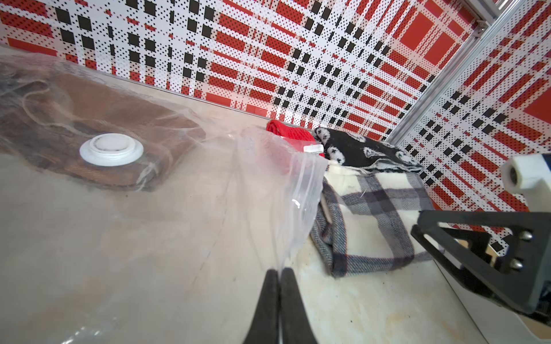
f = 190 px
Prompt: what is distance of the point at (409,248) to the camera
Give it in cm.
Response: 32 cm

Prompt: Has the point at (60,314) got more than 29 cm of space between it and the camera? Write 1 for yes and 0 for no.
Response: 0

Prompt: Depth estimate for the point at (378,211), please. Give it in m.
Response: 0.34 m

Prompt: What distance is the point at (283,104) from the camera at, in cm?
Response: 62 cm

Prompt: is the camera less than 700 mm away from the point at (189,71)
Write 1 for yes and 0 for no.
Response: 1

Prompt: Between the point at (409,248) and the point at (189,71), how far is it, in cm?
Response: 59 cm

